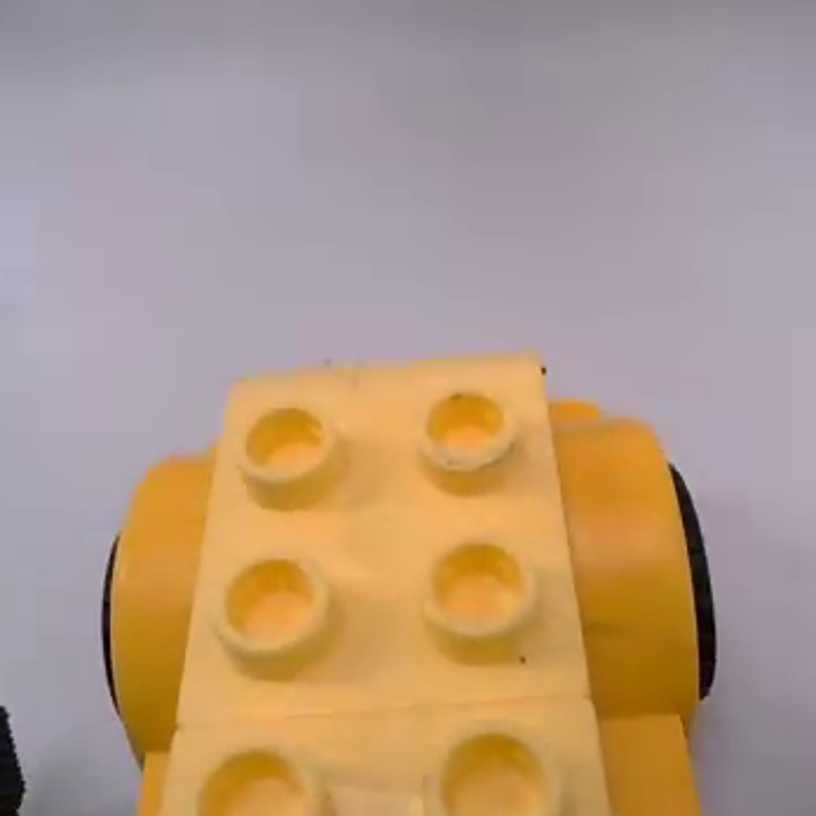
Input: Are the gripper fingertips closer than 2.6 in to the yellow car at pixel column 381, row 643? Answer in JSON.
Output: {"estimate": true}
